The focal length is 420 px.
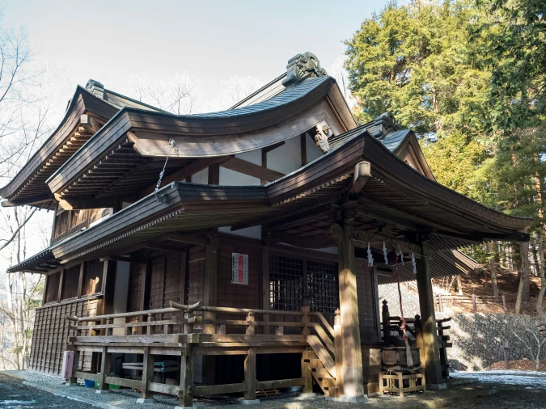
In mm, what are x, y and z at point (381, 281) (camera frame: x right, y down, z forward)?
(3578, 2554, 13951)

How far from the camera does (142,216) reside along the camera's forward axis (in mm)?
6305

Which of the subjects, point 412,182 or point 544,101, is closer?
point 412,182

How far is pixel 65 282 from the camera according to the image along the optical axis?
11.8 meters

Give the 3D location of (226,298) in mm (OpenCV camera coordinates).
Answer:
(-846, 1727, 7679)

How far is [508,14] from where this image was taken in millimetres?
10062

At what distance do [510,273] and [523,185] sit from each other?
32.3 feet

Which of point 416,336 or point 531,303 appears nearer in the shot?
point 416,336

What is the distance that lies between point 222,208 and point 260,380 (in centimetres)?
373

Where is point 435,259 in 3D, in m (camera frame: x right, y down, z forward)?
(4.17, 1.42, 10.86)

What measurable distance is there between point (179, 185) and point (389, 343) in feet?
16.4

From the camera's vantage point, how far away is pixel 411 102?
24025 millimetres

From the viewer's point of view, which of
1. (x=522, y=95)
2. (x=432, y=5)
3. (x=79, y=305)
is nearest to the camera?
(x=522, y=95)

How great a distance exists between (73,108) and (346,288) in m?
6.04

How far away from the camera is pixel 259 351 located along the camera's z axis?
6.52 metres

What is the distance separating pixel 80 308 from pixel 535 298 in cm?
2245

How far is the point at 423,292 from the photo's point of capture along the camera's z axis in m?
8.28

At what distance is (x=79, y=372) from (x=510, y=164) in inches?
730

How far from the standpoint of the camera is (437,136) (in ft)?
75.2

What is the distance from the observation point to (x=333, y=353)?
6.78 meters

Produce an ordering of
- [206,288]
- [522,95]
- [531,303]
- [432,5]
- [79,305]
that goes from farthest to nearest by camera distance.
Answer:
1. [432,5]
2. [531,303]
3. [79,305]
4. [522,95]
5. [206,288]

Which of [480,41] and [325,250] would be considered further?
[480,41]

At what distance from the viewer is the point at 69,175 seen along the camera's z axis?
7.36 meters
